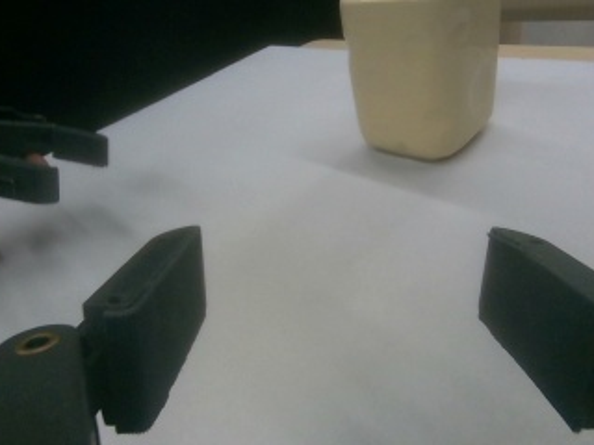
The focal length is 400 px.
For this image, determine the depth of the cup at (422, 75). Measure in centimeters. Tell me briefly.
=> About 24.7 cm from the camera.
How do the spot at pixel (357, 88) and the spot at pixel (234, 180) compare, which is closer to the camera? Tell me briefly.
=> the spot at pixel (357, 88)
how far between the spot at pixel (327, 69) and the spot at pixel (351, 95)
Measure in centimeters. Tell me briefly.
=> 10.4 cm
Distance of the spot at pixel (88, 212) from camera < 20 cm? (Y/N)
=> N
